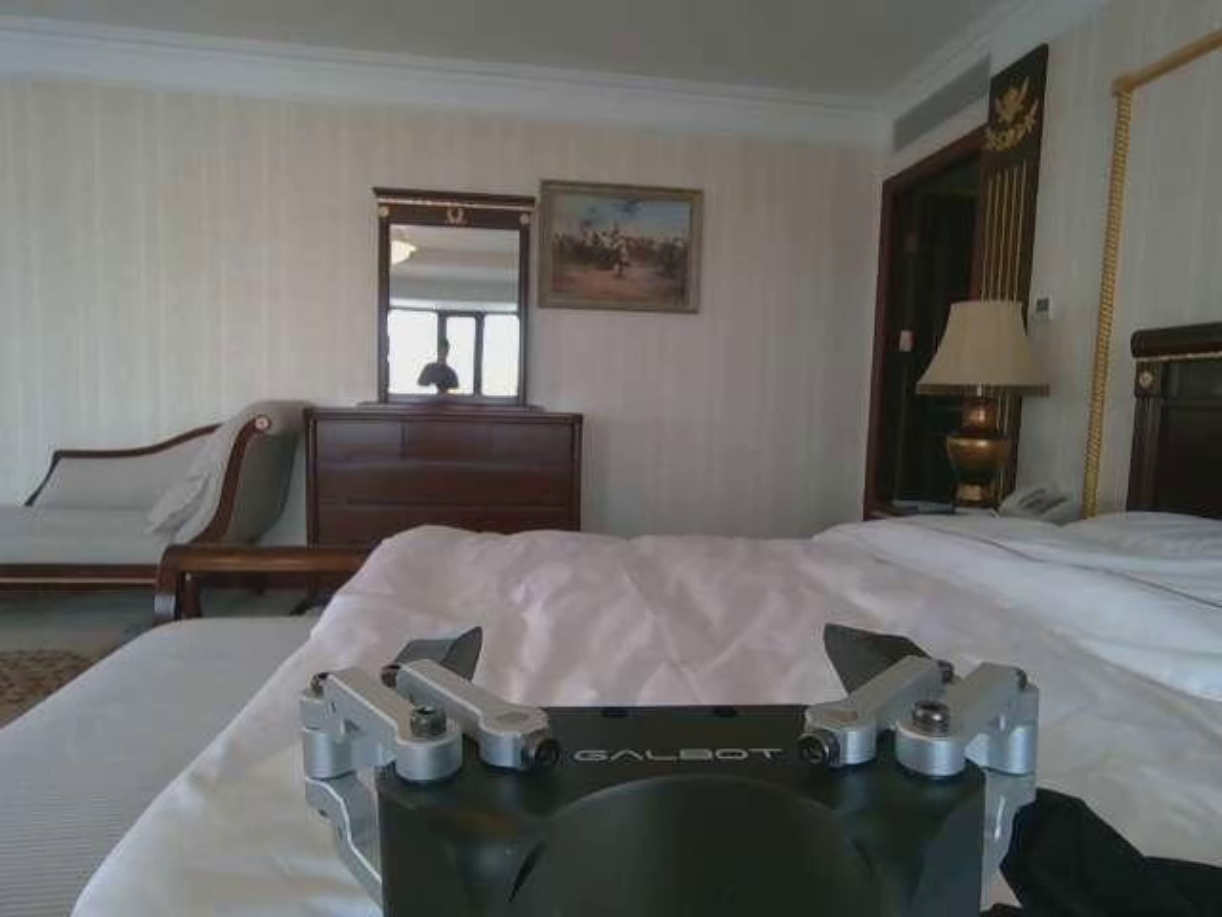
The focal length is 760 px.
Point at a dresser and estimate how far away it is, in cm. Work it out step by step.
Location: (392, 469)
Edge pixels: (308, 475), (579, 475)
Size in pixels = 579 − 308 = 271 px
Real size ≈ 112.9 cm
Depth = focal length × real size ÷ size in pixels = 760 × 112.9 ÷ 271 = 316.6 cm
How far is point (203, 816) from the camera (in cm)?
51.4
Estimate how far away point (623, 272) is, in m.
3.71
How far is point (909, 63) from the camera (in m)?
3.38
